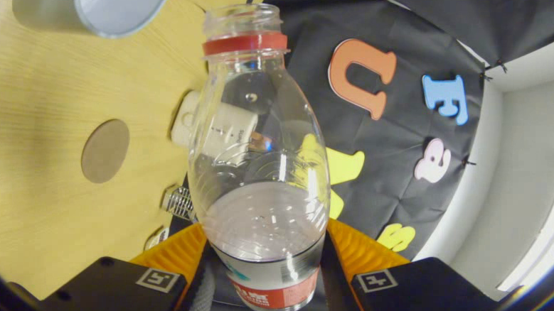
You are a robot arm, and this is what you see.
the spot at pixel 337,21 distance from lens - 761 millimeters
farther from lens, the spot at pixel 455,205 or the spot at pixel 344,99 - the spot at pixel 455,205
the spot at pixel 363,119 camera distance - 865 millimeters
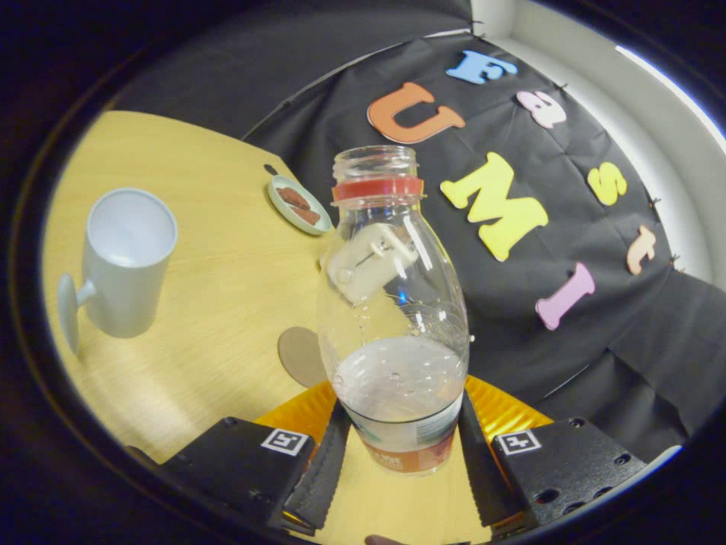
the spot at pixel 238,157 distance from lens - 565 millimeters
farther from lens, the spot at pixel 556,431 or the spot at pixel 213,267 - the spot at pixel 213,267
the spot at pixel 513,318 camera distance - 726 millimeters
